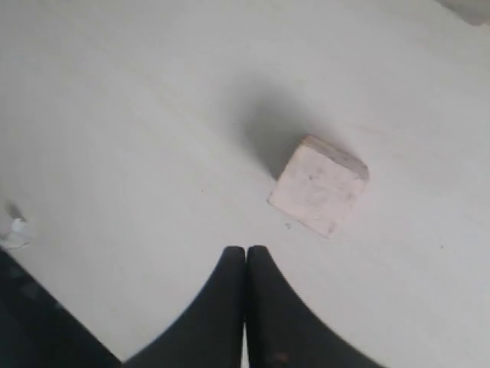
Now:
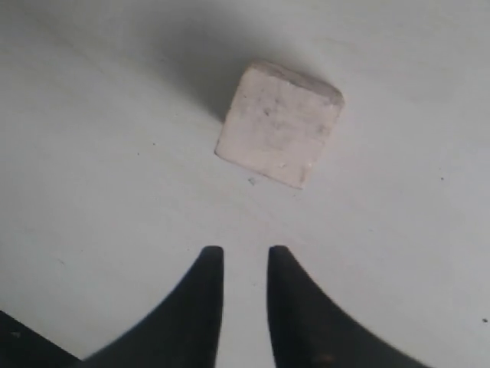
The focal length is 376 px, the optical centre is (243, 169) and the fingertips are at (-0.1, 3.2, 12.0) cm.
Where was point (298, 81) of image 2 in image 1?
[337, 159]
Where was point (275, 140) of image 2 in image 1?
[314, 199]
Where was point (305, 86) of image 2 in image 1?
[342, 163]
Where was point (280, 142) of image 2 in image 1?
[317, 201]
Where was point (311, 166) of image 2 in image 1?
[339, 222]
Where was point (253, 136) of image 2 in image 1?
[297, 193]
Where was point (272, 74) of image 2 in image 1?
[319, 152]
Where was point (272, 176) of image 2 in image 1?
[307, 225]
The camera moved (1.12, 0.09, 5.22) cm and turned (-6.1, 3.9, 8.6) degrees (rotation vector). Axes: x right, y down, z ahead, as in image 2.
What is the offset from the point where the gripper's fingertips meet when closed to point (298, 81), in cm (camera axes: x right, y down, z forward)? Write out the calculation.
Same point in image 1: (337, 159)
Lens distortion: small
Corrected for the turn = (337, 159) rotated by (6.1, -3.9, -8.6) degrees = (306, 107)
Disparity in y = 107 − 81 = 26 px
Pixels from centre = 107 − 169 = -62 px
Depth = (focal length × move down − pixels from centre × move ahead) ÷ disparity = (376 × 0.09 − (-62) × 5.22) ÷ 26 = (33.84 − (-323.64)) ÷ 26 = 357.48 ÷ 26 = 13.7 cm
Right of the camera = (x − centre x) × depth ÷ focal length = (298 − 243) × 13.7 ÷ 376 = 2.0 cm
Down from the camera = (y − centre y) × depth ÷ focal length = (81 − 169) × 13.7 ÷ 376 = -3.2 cm
Offset = (right, down, depth) − fingertips = (2.0, -3.2, 13.7) − (-0.1, 3.2, 12.0) = (2.1, -6.4, 1.7) cm
Between the fingers? no
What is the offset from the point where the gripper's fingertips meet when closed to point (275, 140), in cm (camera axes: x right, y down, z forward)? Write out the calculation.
Same point in image 1: (314, 199)
Lens distortion: small
Corrected for the turn = (314, 199) rotated by (6.1, -3.9, -8.6) degrees = (288, 150)
Disparity in x = 288 − 275 = 13 px
Pixels from centre = 288 − 243 = 45 px
Depth = (focal length × move right − pixels from centre × move ahead) ÷ disparity = (376 × 1.12 − 45 × 5.22) ÷ 13 = (421.12 − 234.9) ÷ 13 = 186.22 ÷ 13 = 14.3 cm
Right of the camera = (x − centre x) × depth ÷ focal length = (275 − 243) × 14.3 ÷ 376 = 1.2 cm
Down from the camera = (y − centre y) × depth ÷ focal length = (140 − 169) × 14.3 ÷ 376 = -1.1 cm
Offset = (right, down, depth) − fingertips = (1.2, -1.1, 14.3) − (-0.1, 3.2, 12.0) = (1.3, -4.3, 2.3) cm
Between the fingers? no
